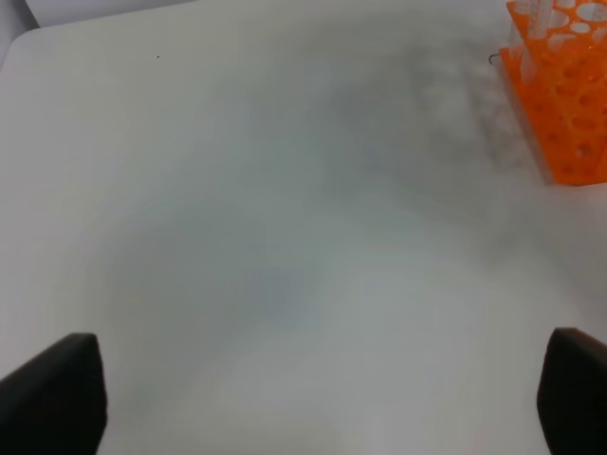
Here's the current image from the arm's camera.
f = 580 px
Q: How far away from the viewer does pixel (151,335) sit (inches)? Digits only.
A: 14.1
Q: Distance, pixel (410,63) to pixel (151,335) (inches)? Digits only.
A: 12.1
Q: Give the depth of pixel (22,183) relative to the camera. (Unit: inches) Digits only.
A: 18.0
